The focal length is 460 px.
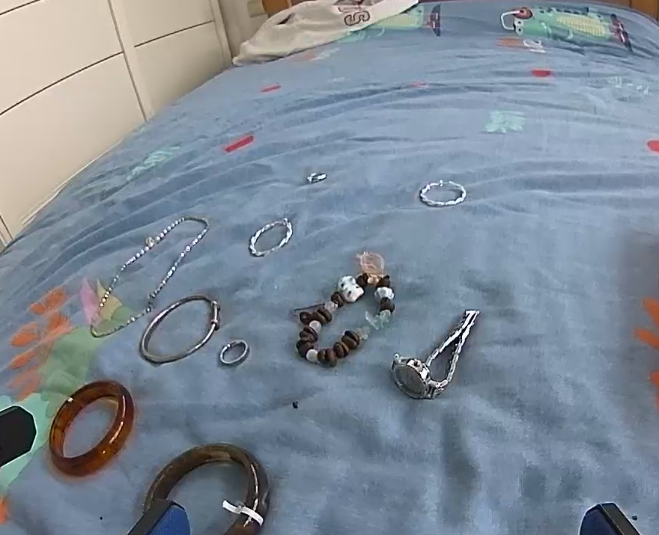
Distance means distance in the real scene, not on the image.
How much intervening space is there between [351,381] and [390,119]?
435mm

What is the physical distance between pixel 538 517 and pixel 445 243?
0.207m

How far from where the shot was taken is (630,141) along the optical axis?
1.510 ft

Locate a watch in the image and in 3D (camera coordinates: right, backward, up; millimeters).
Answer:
(433,359), at (57, -246, -50)

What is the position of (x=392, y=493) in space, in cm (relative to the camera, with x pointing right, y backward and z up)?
(2.8, -19.1, -10.2)

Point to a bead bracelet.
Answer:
(347,323)

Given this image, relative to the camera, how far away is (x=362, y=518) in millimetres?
184

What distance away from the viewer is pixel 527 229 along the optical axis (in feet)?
1.066

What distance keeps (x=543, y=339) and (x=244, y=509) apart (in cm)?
18.3

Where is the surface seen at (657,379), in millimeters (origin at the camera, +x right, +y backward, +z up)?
(176, -198, -52)

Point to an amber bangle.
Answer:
(92,428)

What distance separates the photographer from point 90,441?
268 millimetres

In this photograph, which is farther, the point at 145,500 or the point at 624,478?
the point at 145,500

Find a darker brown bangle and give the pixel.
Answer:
[208, 505]

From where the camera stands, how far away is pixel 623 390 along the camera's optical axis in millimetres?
197

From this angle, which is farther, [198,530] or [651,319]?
[651,319]

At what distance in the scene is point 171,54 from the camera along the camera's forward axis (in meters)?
1.662

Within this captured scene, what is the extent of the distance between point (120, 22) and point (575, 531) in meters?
1.809

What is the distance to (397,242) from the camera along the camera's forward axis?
34.1 centimetres

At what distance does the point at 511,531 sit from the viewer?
6.35 inches

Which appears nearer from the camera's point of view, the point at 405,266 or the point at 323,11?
the point at 405,266
